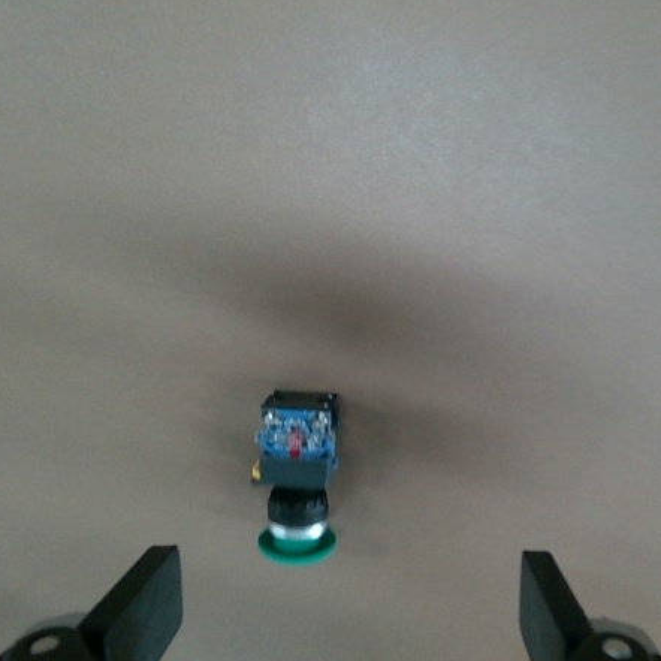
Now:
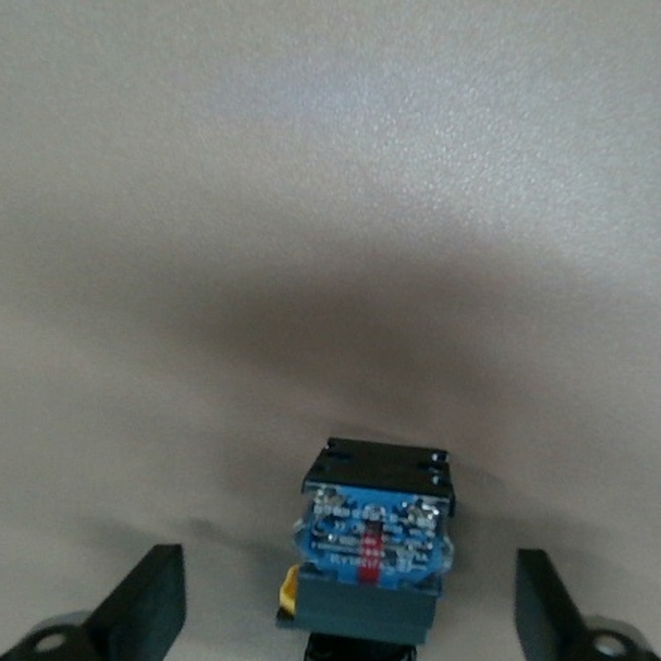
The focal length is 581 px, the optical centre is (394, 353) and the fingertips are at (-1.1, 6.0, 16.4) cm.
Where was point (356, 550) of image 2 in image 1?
[287, 442]
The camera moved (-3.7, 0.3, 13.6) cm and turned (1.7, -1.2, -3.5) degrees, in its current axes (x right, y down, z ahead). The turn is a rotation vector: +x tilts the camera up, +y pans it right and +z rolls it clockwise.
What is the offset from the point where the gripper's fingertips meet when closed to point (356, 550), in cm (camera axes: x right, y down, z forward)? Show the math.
In image 1: (287, 442)
Lens distortion: small
Corrected for the turn = (287, 442) rotated by (-1.7, 1.2, 3.5) degrees = (293, 453)
Disparity in y = 453 - 550 = -97 px
Pixels from centre = 453 - 353 = 100 px
Depth = (focal length · move down - pixels from centre · move ahead) / disparity = (581 · 0.3 - 100 · 13.6) / (-97) = (174.3 - 1360) / (-97) = -1185.7 / (-97) = 12.2 cm
Right of the camera = (x - centre x) · depth / focal length = (356 - 394) · 12.2 / 581 = -0.8 cm
Down from the camera = (y - centre y) · depth / focal length = (550 - 353) · 12.2 / 581 = 4.1 cm
From the fingertips = (right, down, depth) - fingertips = (-0.8, 4.1, 12.2) - (-1.1, 6.0, 16.4) = (0.3, -1.9, -4.2) cm
If I closed now, would that point be between the fingertips? no
